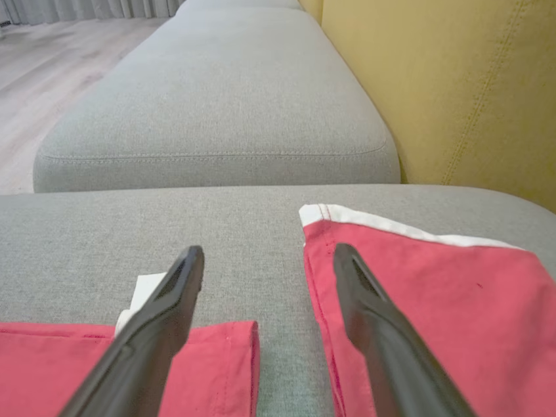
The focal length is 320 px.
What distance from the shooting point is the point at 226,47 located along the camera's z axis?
73.7cm

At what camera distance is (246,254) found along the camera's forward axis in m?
0.24

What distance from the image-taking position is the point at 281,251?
24.2 centimetres

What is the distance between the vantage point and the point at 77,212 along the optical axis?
0.28m

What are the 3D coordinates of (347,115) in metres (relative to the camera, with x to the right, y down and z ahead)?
(0.106, -0.143, 0.510)

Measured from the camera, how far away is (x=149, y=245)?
0.24 meters

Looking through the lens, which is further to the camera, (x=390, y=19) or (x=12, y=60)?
(x=12, y=60)

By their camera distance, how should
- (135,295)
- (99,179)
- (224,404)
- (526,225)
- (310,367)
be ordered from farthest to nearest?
1. (99,179)
2. (526,225)
3. (135,295)
4. (310,367)
5. (224,404)

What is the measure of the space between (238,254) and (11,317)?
0.483ft

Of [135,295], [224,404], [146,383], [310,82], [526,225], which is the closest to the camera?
[146,383]

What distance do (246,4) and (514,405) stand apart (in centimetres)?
153.9

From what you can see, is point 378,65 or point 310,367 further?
point 378,65

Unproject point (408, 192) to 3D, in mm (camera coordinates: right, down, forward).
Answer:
(135, -17, 343)

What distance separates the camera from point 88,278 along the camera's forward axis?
211 millimetres

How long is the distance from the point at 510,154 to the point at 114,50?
2456mm

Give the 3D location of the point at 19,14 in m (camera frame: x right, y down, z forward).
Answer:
(-2.447, -1.848, 2.953)

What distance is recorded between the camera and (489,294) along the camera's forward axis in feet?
0.58

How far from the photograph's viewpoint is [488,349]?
14.8 centimetres

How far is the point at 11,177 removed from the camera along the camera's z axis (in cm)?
97.8

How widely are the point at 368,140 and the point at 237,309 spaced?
35.8 cm

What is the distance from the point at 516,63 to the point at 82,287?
17.98 inches

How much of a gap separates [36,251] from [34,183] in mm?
291

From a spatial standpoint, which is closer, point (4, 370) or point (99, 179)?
point (4, 370)
